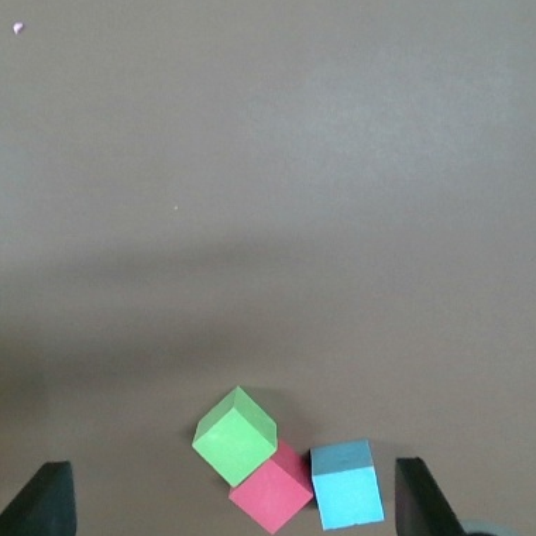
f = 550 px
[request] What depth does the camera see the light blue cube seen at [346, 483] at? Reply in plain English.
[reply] About 53.2 centimetres.
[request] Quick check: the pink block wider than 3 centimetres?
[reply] Yes.
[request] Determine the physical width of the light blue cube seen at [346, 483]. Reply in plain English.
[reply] Looks like 6.2 centimetres.
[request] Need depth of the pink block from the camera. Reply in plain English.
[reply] It's 53.2 centimetres away.
